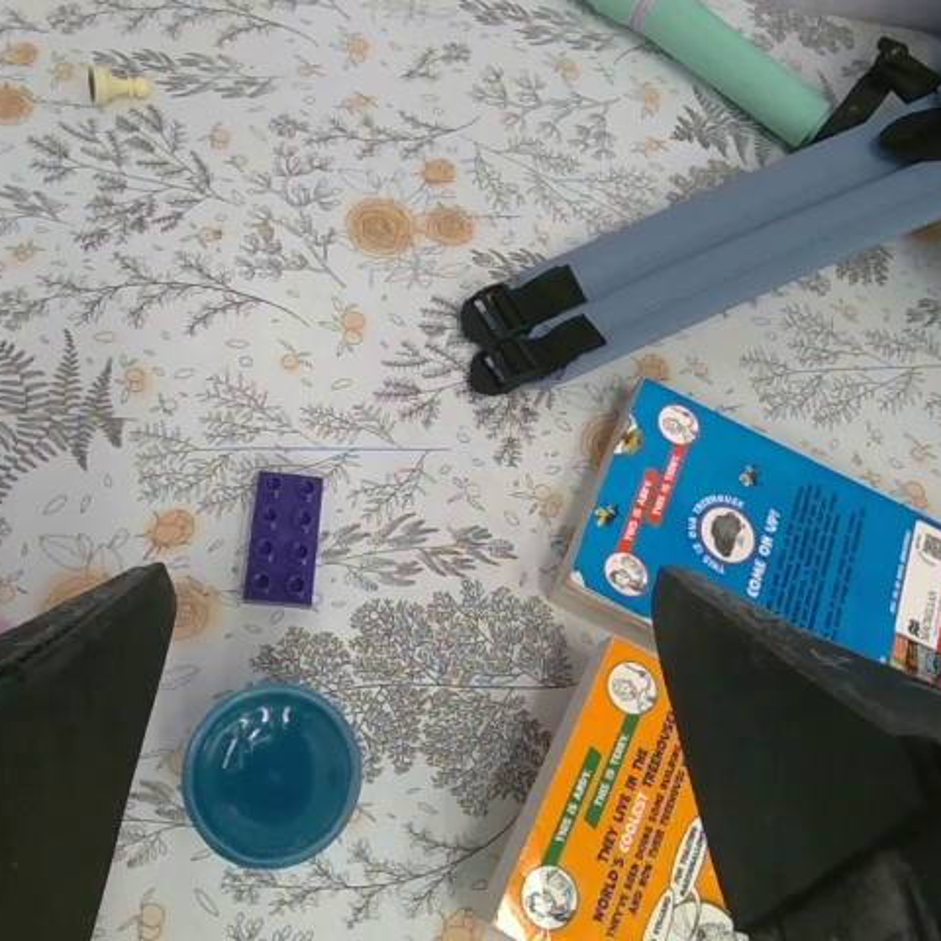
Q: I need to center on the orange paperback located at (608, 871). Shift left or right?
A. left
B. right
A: B
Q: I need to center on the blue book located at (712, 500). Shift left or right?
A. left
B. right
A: B
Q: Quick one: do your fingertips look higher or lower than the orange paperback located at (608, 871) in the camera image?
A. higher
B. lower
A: A
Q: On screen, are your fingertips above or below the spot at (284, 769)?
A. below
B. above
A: B
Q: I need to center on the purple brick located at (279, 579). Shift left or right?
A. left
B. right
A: A
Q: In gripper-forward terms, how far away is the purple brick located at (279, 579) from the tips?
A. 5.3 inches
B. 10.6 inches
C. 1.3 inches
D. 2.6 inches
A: A
